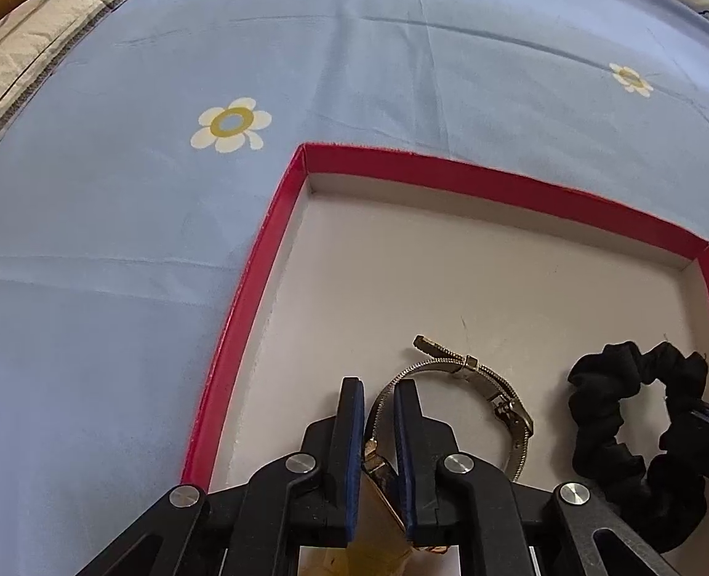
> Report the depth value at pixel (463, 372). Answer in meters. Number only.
0.127
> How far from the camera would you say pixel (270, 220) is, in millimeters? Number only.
135
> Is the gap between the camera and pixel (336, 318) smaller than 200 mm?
Yes.
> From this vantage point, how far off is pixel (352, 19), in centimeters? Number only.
24.2
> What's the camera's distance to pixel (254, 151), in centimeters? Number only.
17.9
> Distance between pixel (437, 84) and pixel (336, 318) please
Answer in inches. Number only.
6.3
